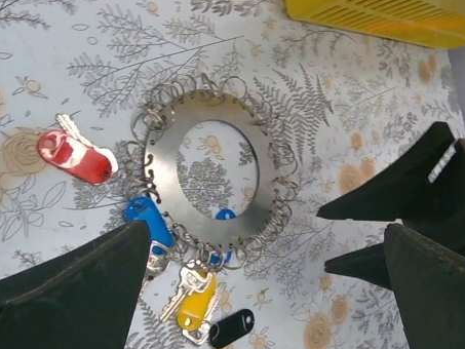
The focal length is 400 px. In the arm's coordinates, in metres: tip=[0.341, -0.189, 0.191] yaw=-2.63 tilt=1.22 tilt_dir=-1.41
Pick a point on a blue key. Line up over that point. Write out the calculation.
Blue key: pixel (141, 208)
Going straight down, the gripper lands at: (95, 244)
Gap right in the image ≈ 0.027 m
Gap up in the image ≈ 0.026 m
Image right, in the arm's axes = (cos(yaw), sin(yaw)) = (cos(-2.63), sin(-2.63)) = (-0.872, -0.490)
Image up, in the arm's axes = (-sin(yaw), cos(yaw)) = (0.490, -0.872)
Move = gap right * image right + gap up * image up = 0.027 * (-0.872, -0.490) + 0.026 * (0.490, -0.872) = (-0.011, -0.036) m
Target = tip + move = (0.341, -0.189) + (-0.011, -0.036) = (0.330, -0.225) m
Length of the move = sqrt((-0.011)^2 + (-0.036)^2) = 0.038 m
Lined up before the move (within 0.02 m)? 0.038 >= 0.02, so no
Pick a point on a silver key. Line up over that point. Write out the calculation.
Silver key: pixel (191, 282)
Going straight down, the gripper lands at: (95, 244)
Gap right in the image ≈ 0.076 m
Gap up in the image ≈ -0.026 m
Image right, in the arm's axes = (cos(yaw), sin(yaw)) = (cos(-2.63), sin(-2.63)) = (-0.872, -0.490)
Image up, in the arm's axes = (-sin(yaw), cos(yaw)) = (0.490, -0.872)
Move = gap right * image right + gap up * image up = 0.076 * (-0.872, -0.490) + (-0.026) * (0.490, -0.872) = (-0.079, -0.015) m
Target = tip + move = (0.341, -0.189) + (-0.079, -0.015) = (0.262, -0.204) m
Length of the move = sqrt((-0.079)^2 + (-0.015)^2) = 0.080 m
Lined up before the move (within 0.02 m)? 0.080 >= 0.02, so no
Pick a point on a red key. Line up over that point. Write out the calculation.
Red key: pixel (59, 149)
Going straight down, the gripper lands at: (95, 244)
Gap right in the image ≈ -0.030 m
Gap up in the image ≈ 0.061 m
Image right, in the arm's axes = (cos(yaw), sin(yaw)) = (cos(-2.63), sin(-2.63)) = (-0.872, -0.490)
Image up, in the arm's axes = (-sin(yaw), cos(yaw)) = (0.490, -0.872)
Move = gap right * image right + gap up * image up = -0.030 * (-0.872, -0.490) + 0.061 * (0.490, -0.872) = (0.056, -0.038) m
Target = tip + move = (0.341, -0.189) + (0.056, -0.038) = (0.397, -0.227) m
Length of the move = sqrt(0.056^2 + (-0.038)^2) = 0.068 m
Lined up before the move (within 0.02 m)? 0.068 >= 0.02, so no
